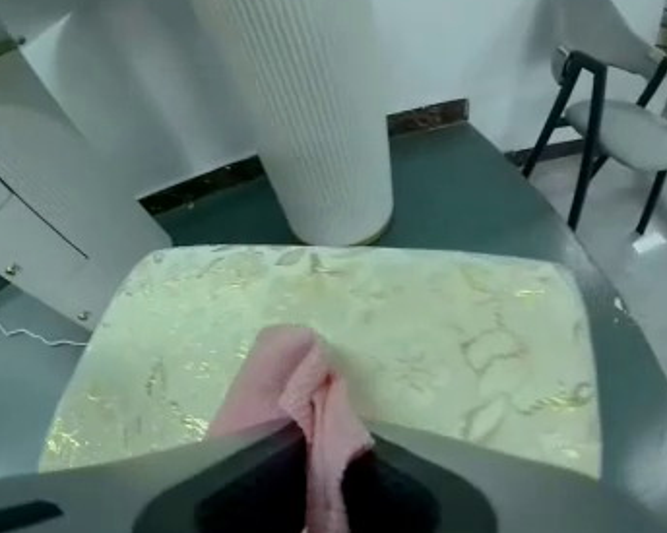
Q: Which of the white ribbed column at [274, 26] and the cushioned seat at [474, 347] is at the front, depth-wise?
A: The cushioned seat
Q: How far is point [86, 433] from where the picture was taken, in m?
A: 0.140 metres
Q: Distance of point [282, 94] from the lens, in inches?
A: 16.3 inches
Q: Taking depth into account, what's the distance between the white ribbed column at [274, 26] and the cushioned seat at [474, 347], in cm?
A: 44.5 centimetres
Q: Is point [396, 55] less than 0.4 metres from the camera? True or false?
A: False
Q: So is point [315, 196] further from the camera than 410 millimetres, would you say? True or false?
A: True
